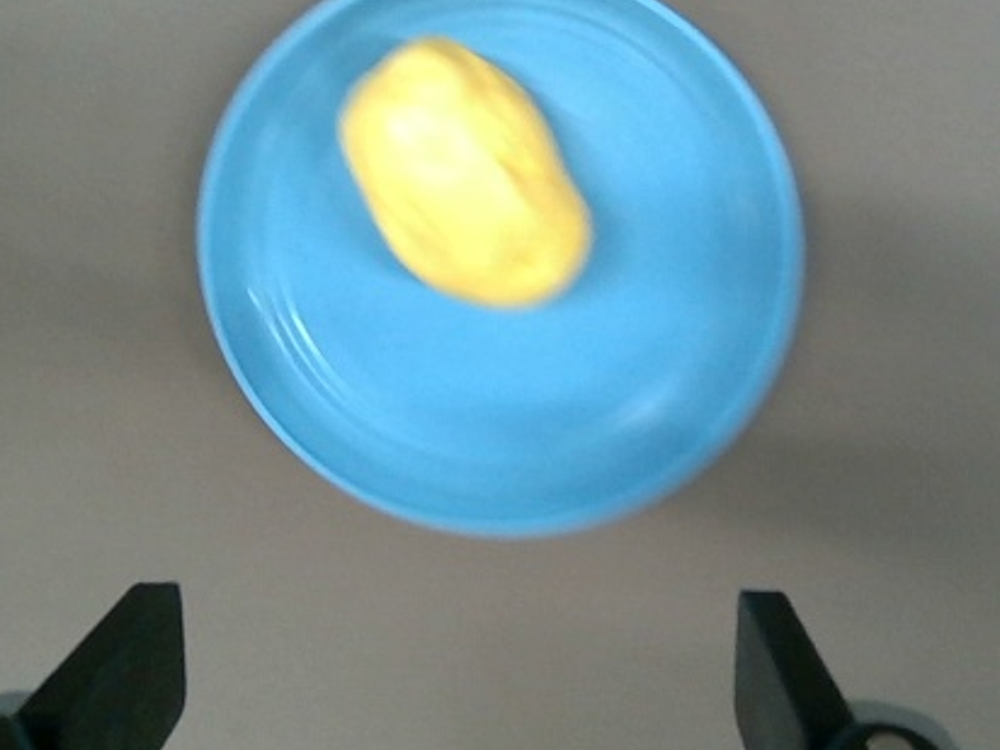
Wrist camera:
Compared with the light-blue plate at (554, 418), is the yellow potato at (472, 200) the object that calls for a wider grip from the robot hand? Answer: No
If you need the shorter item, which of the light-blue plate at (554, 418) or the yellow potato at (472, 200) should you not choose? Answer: The light-blue plate
